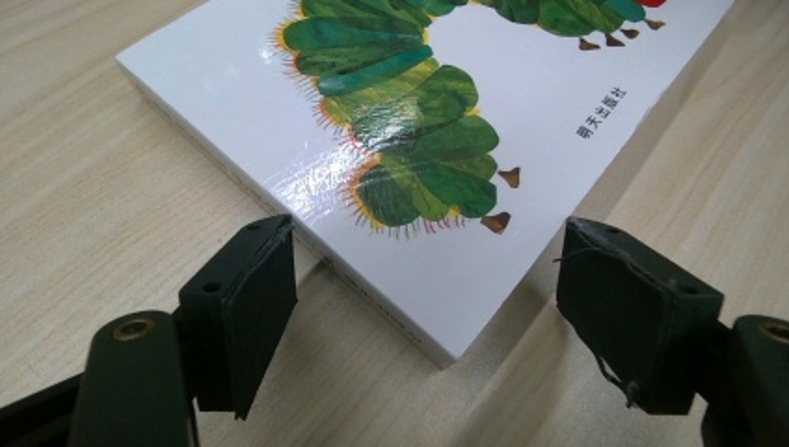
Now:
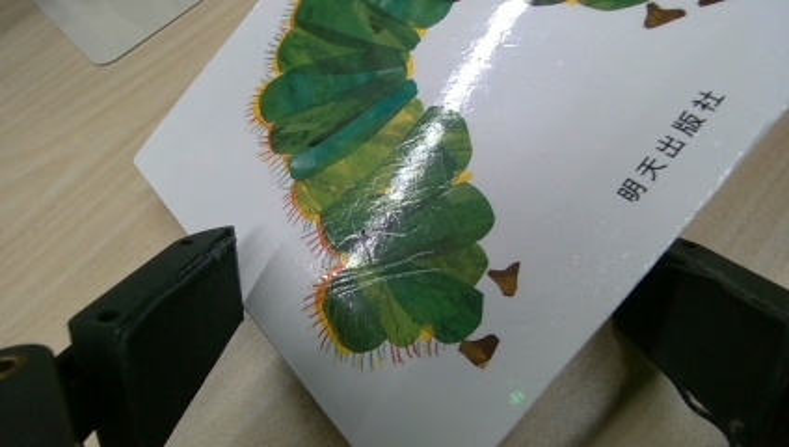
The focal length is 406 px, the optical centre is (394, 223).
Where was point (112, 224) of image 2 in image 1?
[62, 167]
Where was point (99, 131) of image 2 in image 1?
[32, 61]
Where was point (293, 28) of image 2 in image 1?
out of view
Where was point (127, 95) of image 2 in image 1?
[67, 25]
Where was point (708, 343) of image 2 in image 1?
on the gripper
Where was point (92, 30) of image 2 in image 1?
out of view
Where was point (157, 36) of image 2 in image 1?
out of view
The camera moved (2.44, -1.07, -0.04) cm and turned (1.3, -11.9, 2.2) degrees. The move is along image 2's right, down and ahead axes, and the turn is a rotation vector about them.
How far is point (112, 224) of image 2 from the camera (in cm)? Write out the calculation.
Same point in image 1: (62, 167)
Lens distortion: small
Without the rotation = (62, 167) rotated by (-1.3, 11.9, -2.2) degrees = (183, 193)
Shift in x = 183 - 112 = 71 px
Pixels from centre = 183 - 394 = -211 px
Depth = (focal length × move right - pixels from centre × move ahead) / shift = (406 × 2.44 - (-211) × (-0.04)) / 71 = (990.64 - 8.44) / 71 = 982.2 / 71 = 13.8 cm
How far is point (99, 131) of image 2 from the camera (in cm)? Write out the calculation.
Same point in image 1: (32, 61)
Lens distortion: small
Without the rotation = (32, 61) rotated by (-1.3, 11.9, -2.2) degrees = (159, 104)
Shift in x = 159 - 99 = 60 px
Pixels from centre = 159 - 394 = -235 px
Depth = (focal length × move right - pixels from centre × move ahead) / shift = (406 × 2.44 - (-235) × (-0.04)) / 60 = (990.64 - 9.4) / 60 = 981.24 / 60 = 16.4 cm
